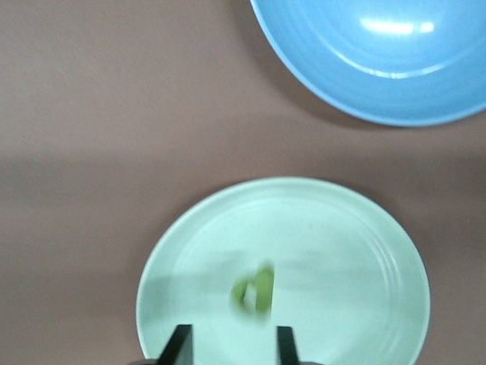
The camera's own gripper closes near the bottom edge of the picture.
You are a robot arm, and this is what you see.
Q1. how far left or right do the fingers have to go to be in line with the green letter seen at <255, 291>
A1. right by 1.0 cm

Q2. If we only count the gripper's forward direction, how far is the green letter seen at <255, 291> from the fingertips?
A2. 9.0 cm

